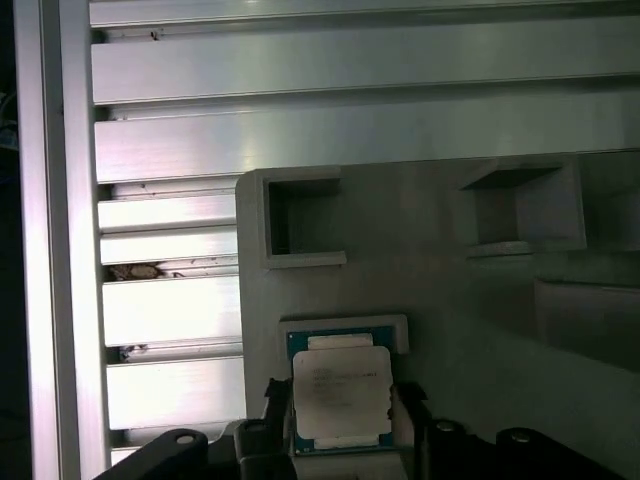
1. How far is the table at <171, 311> away from the cpu at <340, 393> in cm?
9.0
2. depth of the cpu at <340, 393>
Answer in cm.
17.1
3. Work out how much farther the grey tray at <450, 331> lies from the camera than point <162, 465> does. Answer in cm.
9.8
4. Give the depth of point <555, 25> relative to the camera. Answer in cm.
20.1
5. Find the distance between the grey tray at <450, 331> and point <162, 465>. Answer in cm.
13.9
